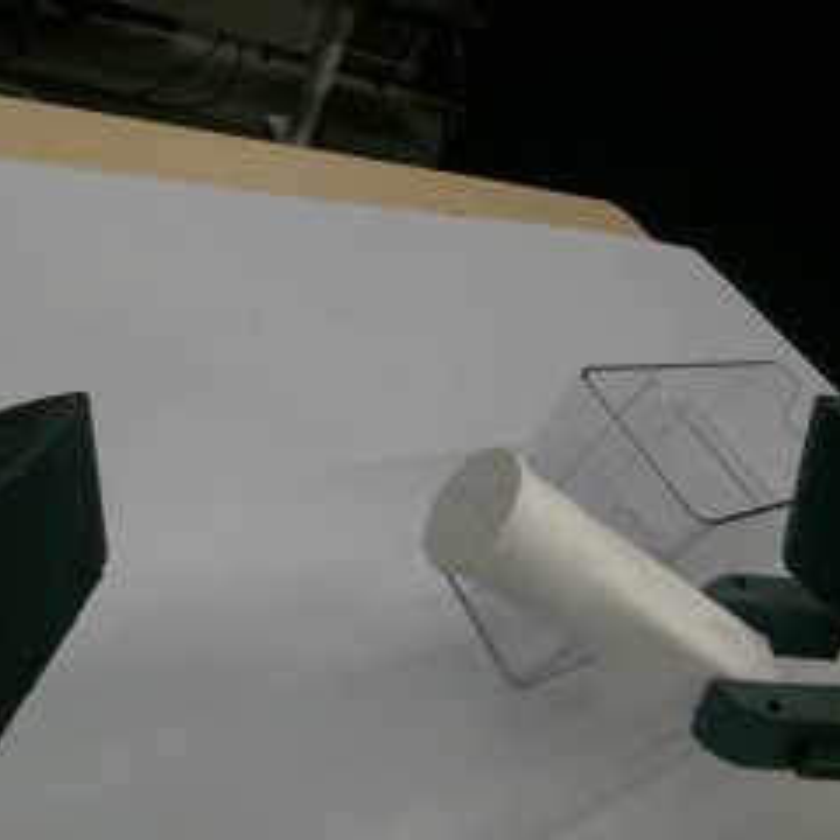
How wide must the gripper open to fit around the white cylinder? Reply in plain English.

I'd say 2.3 centimeters.

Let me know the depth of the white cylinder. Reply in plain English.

Depth: 13.6 centimeters.

